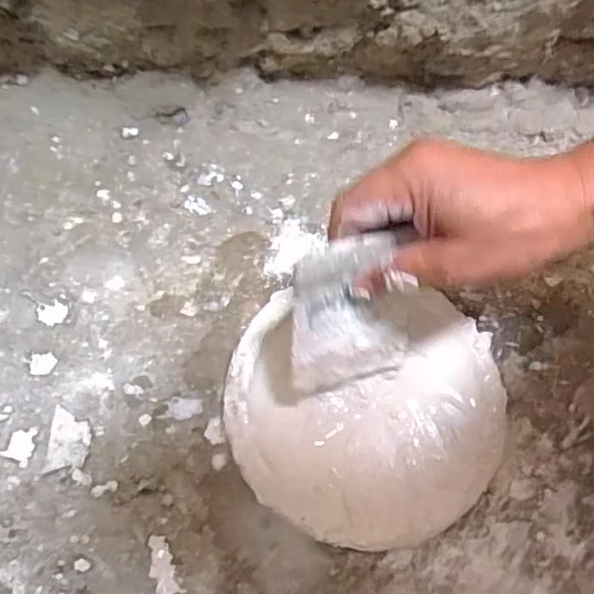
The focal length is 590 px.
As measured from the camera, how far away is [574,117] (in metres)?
0.485

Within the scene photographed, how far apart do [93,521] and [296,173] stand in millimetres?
283

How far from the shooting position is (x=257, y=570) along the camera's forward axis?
354 mm

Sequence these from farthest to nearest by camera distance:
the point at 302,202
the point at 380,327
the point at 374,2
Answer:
the point at 302,202 > the point at 374,2 > the point at 380,327

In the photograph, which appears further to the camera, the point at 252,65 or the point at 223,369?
the point at 252,65

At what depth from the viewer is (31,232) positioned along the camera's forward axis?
0.433m

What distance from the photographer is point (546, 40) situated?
42.5cm

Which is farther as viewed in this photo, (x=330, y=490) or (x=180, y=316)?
(x=180, y=316)

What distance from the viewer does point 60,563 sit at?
1.134 feet

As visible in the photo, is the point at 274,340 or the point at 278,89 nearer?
the point at 274,340

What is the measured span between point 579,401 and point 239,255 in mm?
257

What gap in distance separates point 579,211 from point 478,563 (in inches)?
8.69

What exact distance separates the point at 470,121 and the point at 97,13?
291mm

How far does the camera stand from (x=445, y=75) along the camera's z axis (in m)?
0.452

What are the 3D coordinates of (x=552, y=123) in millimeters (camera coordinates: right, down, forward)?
(209, -142, 481)

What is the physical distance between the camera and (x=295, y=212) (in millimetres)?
449

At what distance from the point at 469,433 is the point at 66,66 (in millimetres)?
403

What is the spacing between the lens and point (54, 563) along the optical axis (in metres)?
0.345

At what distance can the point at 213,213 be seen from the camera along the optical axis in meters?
0.447

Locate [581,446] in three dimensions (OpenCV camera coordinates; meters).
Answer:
(0.186, 0.098, 0.386)

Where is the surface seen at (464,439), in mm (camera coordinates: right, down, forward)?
(108, 92, 379)

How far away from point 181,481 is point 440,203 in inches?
9.26

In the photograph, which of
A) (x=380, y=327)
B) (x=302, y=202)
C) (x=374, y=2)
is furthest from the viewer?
(x=302, y=202)
